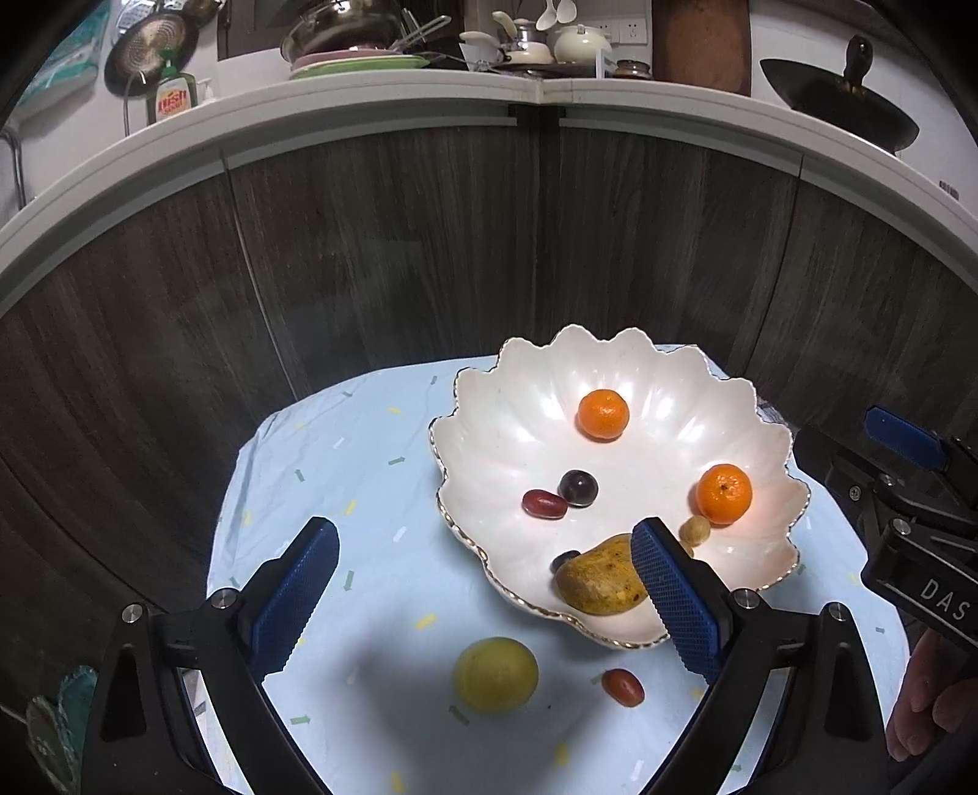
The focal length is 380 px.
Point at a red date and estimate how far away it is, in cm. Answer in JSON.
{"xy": [543, 504], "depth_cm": 25.9}
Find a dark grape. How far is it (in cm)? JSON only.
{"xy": [578, 487], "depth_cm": 26.0}
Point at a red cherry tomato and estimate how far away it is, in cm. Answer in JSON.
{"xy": [623, 686], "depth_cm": 16.8}
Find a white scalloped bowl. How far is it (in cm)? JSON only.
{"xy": [489, 428], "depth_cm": 30.2}
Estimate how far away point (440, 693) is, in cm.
18.0
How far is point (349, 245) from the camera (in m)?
0.375
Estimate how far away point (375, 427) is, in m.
0.347
